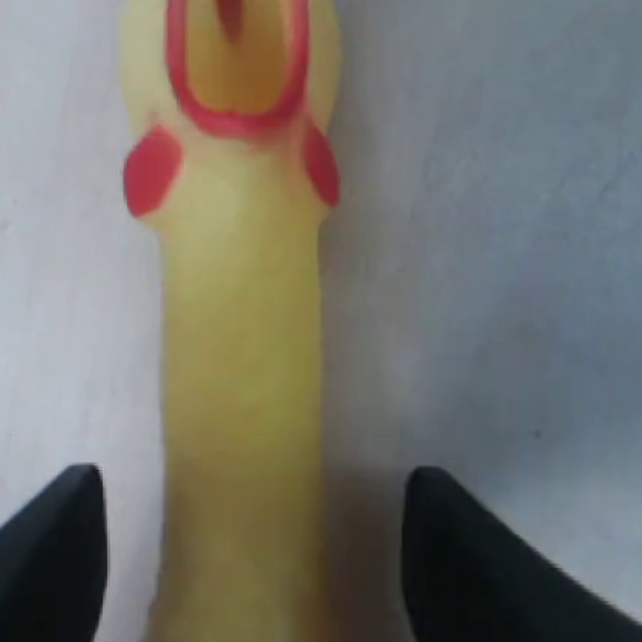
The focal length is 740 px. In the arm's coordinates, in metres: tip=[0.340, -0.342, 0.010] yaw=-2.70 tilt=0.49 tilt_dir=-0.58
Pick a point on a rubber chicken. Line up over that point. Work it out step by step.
Rubber chicken: at (228, 70)
Going straight down, the gripper lands at: (259, 518)
Offset right in the picture ≈ 0.000 m
Offset up in the picture ≈ 0.068 m
Picture right, in the arm's axes = (cos(yaw), sin(yaw)) = (cos(-2.70), sin(-2.70)) = (-0.904, -0.427)
Picture up, in the arm's axes = (-sin(yaw), cos(yaw)) = (0.427, -0.904)
Move = offset right × picture right + offset up × picture up = 0.000 × (-0.904, -0.427) + 0.068 × (0.427, -0.904) = (0.029, -0.061) m
Target = tip + move = (0.340, -0.342) + (0.029, -0.061) = (0.369, -0.403) m
Length of the move = √(0.029² + (-0.061)²) = 0.068 m
Lined up before moving (within 0.02 m)? 0.068 ≥ 0.02, so no
